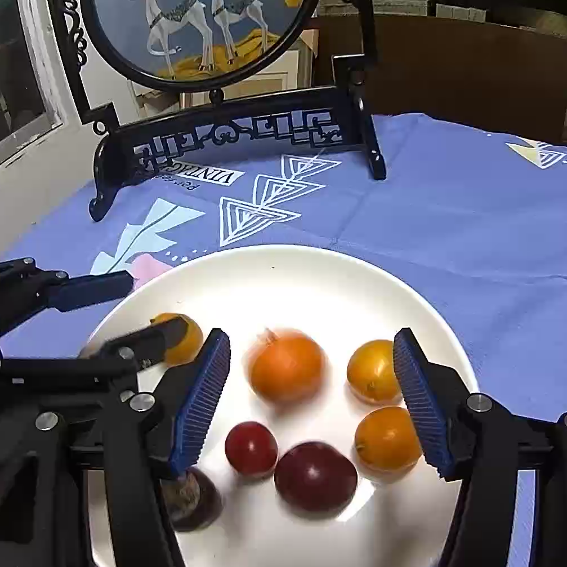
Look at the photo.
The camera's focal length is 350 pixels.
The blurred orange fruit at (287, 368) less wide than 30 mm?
no
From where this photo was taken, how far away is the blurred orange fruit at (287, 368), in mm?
169 mm
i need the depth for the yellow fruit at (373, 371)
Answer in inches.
6.7 in
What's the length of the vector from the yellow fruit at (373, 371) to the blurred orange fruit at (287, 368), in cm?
4.4 cm
